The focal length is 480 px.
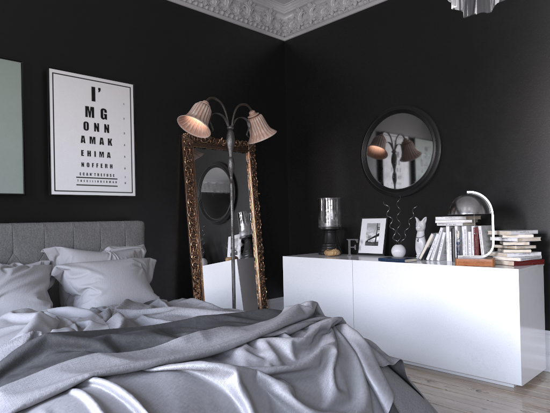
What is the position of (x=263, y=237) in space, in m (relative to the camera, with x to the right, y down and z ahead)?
(-0.13, 0.26, 5.69)

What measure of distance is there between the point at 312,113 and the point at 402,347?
2905mm

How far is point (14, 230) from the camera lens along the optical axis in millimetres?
3653

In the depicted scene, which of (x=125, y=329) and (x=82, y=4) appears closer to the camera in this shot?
(x=125, y=329)

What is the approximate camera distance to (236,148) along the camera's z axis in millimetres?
5335

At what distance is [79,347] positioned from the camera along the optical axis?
2.05m

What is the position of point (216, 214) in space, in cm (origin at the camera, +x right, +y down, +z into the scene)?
(-63, -2, 508)

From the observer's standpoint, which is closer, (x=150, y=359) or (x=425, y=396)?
(x=150, y=359)

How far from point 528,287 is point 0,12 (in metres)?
4.60

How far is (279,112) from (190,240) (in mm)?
2095

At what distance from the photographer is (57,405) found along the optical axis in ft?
5.44

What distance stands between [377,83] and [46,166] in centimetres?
332

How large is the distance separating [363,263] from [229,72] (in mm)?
2634

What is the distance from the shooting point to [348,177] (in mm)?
5311

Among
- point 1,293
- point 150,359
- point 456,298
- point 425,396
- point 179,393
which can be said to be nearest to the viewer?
point 179,393

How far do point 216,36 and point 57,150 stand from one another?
2242 millimetres

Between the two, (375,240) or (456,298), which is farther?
(375,240)

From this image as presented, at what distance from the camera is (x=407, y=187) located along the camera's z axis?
187 inches

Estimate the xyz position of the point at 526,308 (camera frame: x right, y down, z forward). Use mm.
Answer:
(1855, 685, 3517)

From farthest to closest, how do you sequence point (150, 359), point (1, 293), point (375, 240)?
point (375, 240) → point (1, 293) → point (150, 359)

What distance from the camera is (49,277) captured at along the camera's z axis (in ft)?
11.4

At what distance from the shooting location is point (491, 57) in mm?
4191

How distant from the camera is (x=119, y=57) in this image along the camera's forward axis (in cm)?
445
